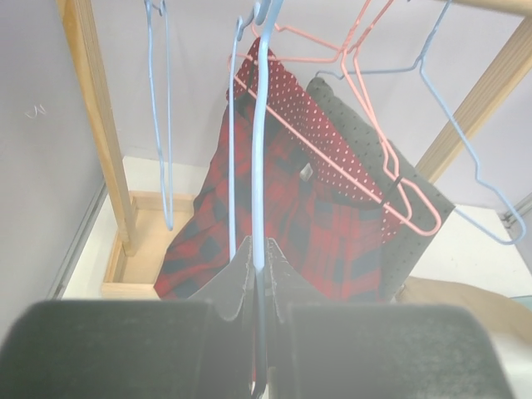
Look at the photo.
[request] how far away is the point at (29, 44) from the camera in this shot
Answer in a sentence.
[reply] The distance between the camera and the point at (29, 44) comes out to 47.5 cm.
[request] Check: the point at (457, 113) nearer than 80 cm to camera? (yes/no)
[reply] yes
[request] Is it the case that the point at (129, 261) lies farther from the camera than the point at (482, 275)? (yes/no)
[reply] no
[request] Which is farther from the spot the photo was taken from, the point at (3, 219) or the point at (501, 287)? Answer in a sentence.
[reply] In terms of distance to the camera, between the point at (3, 219) and the point at (501, 287) the larger belongs to the point at (501, 287).
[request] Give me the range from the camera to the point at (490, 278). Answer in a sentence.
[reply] In this image, the depth of the point at (490, 278) is roughly 82.4 cm.
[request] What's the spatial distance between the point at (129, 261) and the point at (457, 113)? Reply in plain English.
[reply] Straight-line distance, the point at (129, 261) to the point at (457, 113): 65.2 cm.
